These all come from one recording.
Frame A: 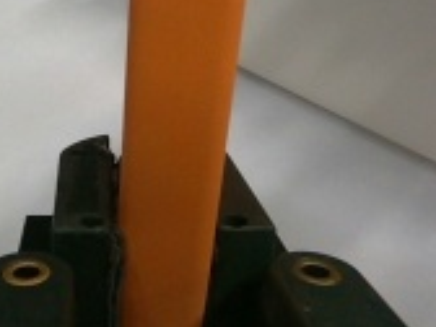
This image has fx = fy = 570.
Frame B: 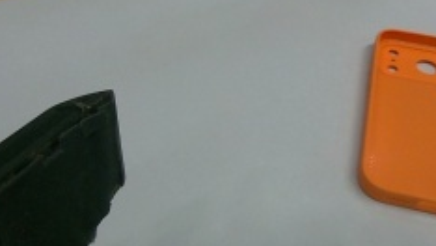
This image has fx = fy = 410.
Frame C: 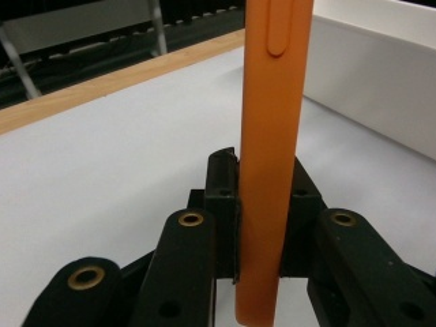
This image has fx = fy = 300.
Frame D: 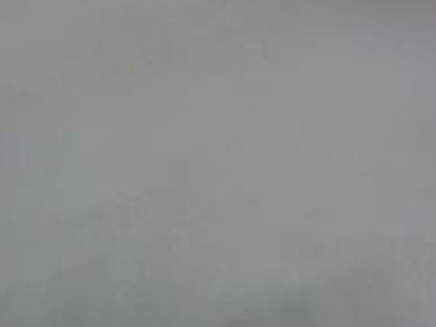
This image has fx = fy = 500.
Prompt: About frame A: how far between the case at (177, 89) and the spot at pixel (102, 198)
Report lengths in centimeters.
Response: It's about 2.8 cm.

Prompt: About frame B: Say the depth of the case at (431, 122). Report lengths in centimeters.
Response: Looks like 24.2 cm.

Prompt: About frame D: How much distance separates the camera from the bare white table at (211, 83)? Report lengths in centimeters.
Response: Looks like 26.4 cm.

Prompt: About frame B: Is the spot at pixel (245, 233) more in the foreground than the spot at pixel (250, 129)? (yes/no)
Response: Yes.

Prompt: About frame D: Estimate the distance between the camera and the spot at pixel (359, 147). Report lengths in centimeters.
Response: Maybe 23.6 cm.

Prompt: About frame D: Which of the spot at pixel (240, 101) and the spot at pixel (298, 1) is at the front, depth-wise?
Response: The spot at pixel (240, 101) is closest.

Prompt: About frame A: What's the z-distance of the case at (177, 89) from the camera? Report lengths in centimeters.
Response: Looks like 6.7 cm.

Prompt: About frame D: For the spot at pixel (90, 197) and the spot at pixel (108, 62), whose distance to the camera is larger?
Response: The spot at pixel (108, 62) sits farther back.

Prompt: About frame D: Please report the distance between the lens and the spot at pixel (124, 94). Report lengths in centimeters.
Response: It's about 25.2 cm away.

